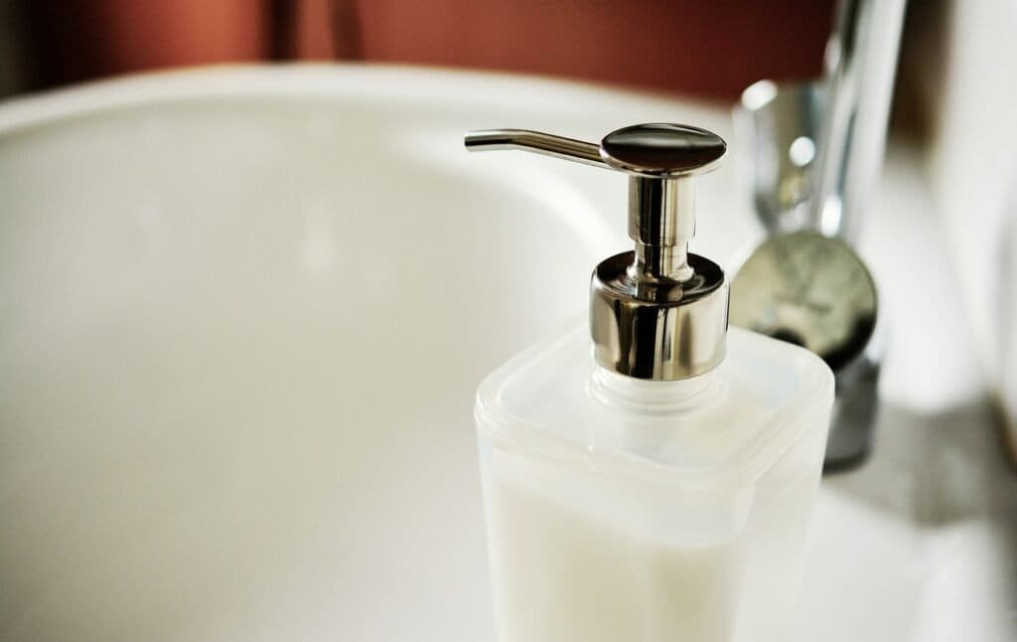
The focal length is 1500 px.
Measured point to point, the bottle shoulder seen at (659, 409) and the dispenser neck seen at (661, 227) are 4.5 cm apart.
From where the picture was taken, the pump nozzle seen at (661, 269) is about 34.0 cm away.
To fit around the dispenser neck seen at (661, 227), the fingers should spread 1.5 cm.
From one end to the other, the bottle shoulder seen at (659, 409) is roughly 8.2 cm.
